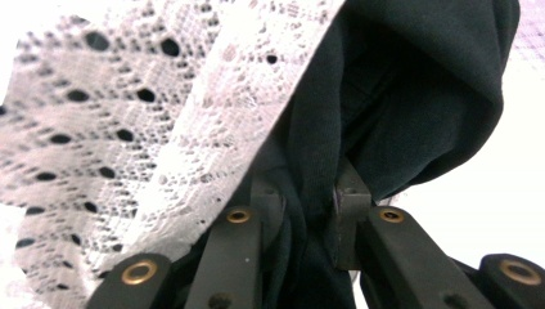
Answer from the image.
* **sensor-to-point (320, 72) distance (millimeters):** 75
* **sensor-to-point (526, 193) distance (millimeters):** 137
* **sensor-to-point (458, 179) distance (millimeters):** 142
